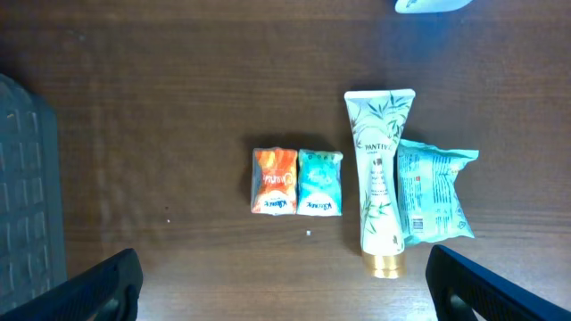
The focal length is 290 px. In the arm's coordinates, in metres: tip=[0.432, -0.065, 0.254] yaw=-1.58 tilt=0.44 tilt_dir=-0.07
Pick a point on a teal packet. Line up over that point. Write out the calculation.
Teal packet: pixel (319, 163)
Going straight down, the gripper lands at: (280, 187)
Error right in the image: about 0.045 m
Error up in the image: about 0.026 m
Image right, in the arm's axes = (cos(yaw), sin(yaw)) = (cos(-1.58), sin(-1.58)) = (-0.009, -1.000)
Image up, in the arm's axes = (-sin(yaw), cos(yaw)) = (1.000, -0.009)
Move = error right * image right + error up * image up = 0.045 * (-0.009, -1.000) + 0.026 * (1.000, -0.009) = (0.026, -0.045) m
New position = tip + move = (0.432, -0.065) + (0.026, -0.045) = (0.458, -0.110) m
Distance to move = sqrt(0.026^2 + (-0.045)^2) = 0.052 m
Lined up to begin with (within 0.02 m)? 0.052 >= 0.02, so no
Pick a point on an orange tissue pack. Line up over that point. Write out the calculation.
Orange tissue pack: pixel (274, 172)
Going straight down, the gripper lands at: (280, 187)
Error right in the image: about -0.006 m
Error up in the image: about 0.016 m
Image right, in the arm's axes = (cos(yaw), sin(yaw)) = (cos(-1.58), sin(-1.58)) = (-0.009, -1.000)
Image up, in the arm's axes = (-sin(yaw), cos(yaw)) = (1.000, -0.009)
Move = error right * image right + error up * image up = -0.006 * (-0.009, -1.000) + 0.016 * (1.000, -0.009) = (0.016, 0.006) m
New position = tip + move = (0.432, -0.065) + (0.016, 0.006) = (0.448, -0.059) m
Distance to move = sqrt(0.016^2 + 0.006^2) = 0.017 m
Lined up to begin with (within 0.02 m)? 0.017 < 0.02, so yes
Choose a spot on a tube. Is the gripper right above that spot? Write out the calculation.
Tube: pixel (377, 108)
Going straight down, the gripper lands at: (280, 187)
Error right in the image: about 0.107 m
Error up in the image: about 0.089 m
Image right, in the arm's axes = (cos(yaw), sin(yaw)) = (cos(-1.58), sin(-1.58)) = (-0.009, -1.000)
Image up, in the arm's axes = (-sin(yaw), cos(yaw)) = (1.000, -0.009)
Move = error right * image right + error up * image up = 0.107 * (-0.009, -1.000) + 0.089 * (1.000, -0.009) = (0.088, -0.108) m
New position = tip + move = (0.432, -0.065) + (0.088, -0.108) = (0.520, -0.173) m
Distance to move = sqrt(0.088^2 + (-0.108)^2) = 0.139 m
Lined up (within 0.02 m)? 0.139 >= 0.02, so no
